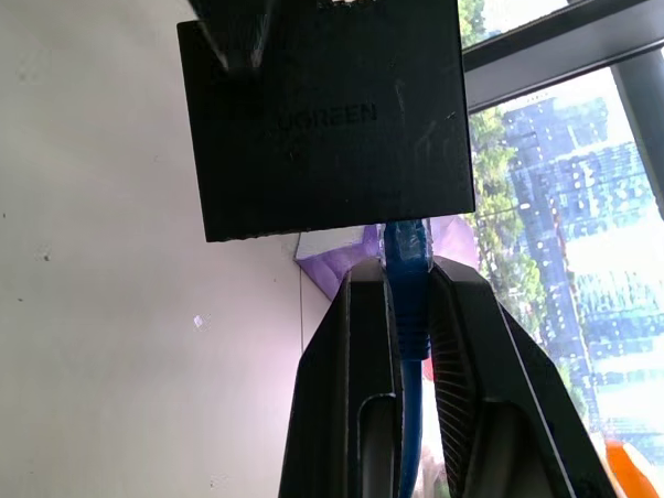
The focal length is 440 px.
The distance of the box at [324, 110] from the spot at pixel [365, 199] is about 20 mm.
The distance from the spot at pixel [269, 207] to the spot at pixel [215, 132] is 18 mm.
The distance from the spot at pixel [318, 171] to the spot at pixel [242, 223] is 18 mm.
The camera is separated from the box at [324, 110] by 86 mm.
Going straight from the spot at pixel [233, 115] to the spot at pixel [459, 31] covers 47 mm.
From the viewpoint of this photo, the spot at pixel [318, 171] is 86 mm away.
